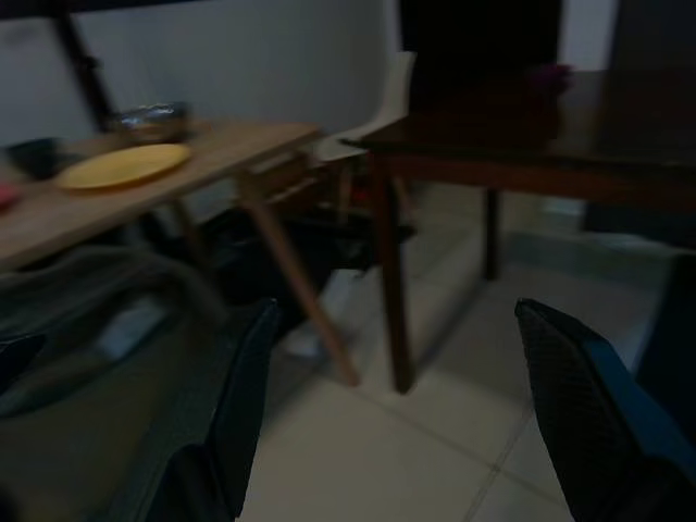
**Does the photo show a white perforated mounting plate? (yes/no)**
No.

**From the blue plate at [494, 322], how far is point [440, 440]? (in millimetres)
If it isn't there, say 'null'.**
null

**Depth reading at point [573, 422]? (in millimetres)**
81

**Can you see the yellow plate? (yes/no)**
Yes.

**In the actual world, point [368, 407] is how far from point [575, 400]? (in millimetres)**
994

